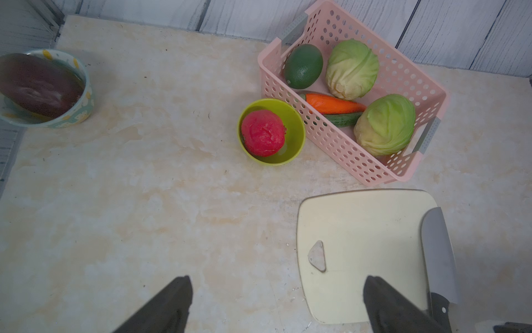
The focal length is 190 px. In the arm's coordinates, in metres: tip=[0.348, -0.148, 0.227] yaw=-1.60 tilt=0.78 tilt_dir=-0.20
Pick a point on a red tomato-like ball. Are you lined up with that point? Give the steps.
Red tomato-like ball: at (263, 128)
Spot straight below the gripper: (250, 251)
Offset right in the picture ≈ 0.011 m
Offset up in the picture ≈ 0.162 m
Picture right, in the arm's axes = (cos(yaw), sin(yaw)) = (cos(-1.60), sin(-1.60)) = (-0.029, -1.000)
Picture up, in the arm's axes = (-sin(yaw), cos(yaw)) = (1.000, -0.029)
Move = offset right * picture right + offset up * picture up = 0.011 * (-0.029, -1.000) + 0.162 * (1.000, -0.029) = (0.162, -0.016) m
Goal = tip + move = (0.348, -0.148) + (0.162, -0.016) = (0.510, -0.164) m
Distance to move = sqrt(0.162^2 + (-0.016)^2) = 0.163 m
Lined up (within 0.02 m)? 0.163 >= 0.02, so no
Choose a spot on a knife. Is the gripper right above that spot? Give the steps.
Knife: at (438, 254)
Spot straight below the gripper: (250, 251)
Offset right in the picture ≈ 0.335 m
Offset up in the picture ≈ -0.010 m
Picture right, in the arm's axes = (cos(yaw), sin(yaw)) = (cos(-1.60), sin(-1.60)) = (-0.029, -1.000)
Picture up, in the arm's axes = (-sin(yaw), cos(yaw)) = (1.000, -0.029)
Move = offset right * picture right + offset up * picture up = 0.335 * (-0.029, -1.000) + (-0.010) * (1.000, -0.029) = (-0.020, -0.335) m
Goal = tip + move = (0.348, -0.148) + (-0.020, -0.335) = (0.328, -0.483) m
Distance to move = sqrt((-0.020)^2 + (-0.335)^2) = 0.336 m
Lined up (within 0.02 m)? 0.336 >= 0.02, so no
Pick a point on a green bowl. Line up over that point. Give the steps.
Green bowl: at (294, 136)
Spot straight below the gripper: (250, 251)
Offset right in the picture ≈ 0.069 m
Offset up in the picture ≈ 0.172 m
Picture right, in the arm's axes = (cos(yaw), sin(yaw)) = (cos(-1.60), sin(-1.60)) = (-0.029, -1.000)
Picture up, in the arm's axes = (-sin(yaw), cos(yaw)) = (1.000, -0.029)
Move = offset right * picture right + offset up * picture up = 0.069 * (-0.029, -1.000) + 0.172 * (1.000, -0.029) = (0.170, -0.074) m
Goal = tip + move = (0.348, -0.148) + (0.170, -0.074) = (0.518, -0.222) m
Distance to move = sqrt(0.170^2 + (-0.074)^2) = 0.185 m
Lined up before the move (within 0.02 m)? 0.185 >= 0.02, so no
